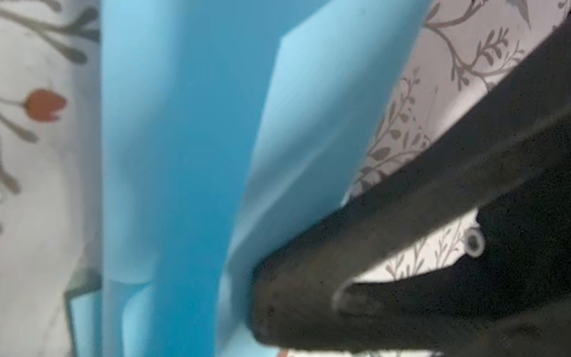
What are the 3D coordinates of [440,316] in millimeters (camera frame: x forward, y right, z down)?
(92, 28, 25)

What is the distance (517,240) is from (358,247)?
45mm

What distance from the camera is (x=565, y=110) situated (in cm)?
7.9

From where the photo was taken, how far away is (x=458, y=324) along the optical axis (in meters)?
0.095

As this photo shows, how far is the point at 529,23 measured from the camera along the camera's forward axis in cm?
21.2

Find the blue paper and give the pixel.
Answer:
(166, 81)

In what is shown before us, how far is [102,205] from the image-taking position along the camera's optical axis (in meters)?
0.077

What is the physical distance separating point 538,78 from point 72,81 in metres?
0.077

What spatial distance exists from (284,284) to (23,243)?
41 mm

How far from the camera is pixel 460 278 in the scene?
108 mm

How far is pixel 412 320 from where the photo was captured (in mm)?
89

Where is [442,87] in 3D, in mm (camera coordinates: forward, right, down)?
(162, 49, -27)

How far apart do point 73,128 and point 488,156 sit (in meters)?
0.065

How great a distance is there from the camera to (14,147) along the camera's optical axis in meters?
0.066

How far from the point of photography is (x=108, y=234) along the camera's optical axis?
0.077 m
